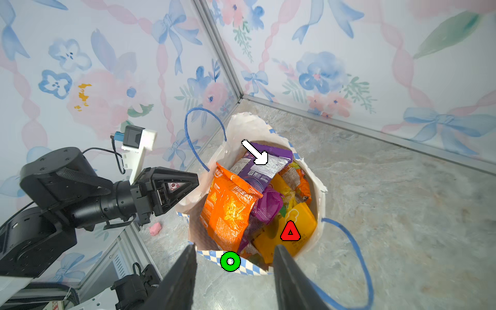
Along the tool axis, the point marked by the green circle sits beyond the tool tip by 113 millimeters.
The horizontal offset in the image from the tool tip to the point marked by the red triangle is 115 millimeters right.
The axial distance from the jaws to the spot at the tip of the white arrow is 273 millimeters.
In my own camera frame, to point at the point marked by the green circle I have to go down.
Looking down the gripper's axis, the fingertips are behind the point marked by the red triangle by 186 millimeters.
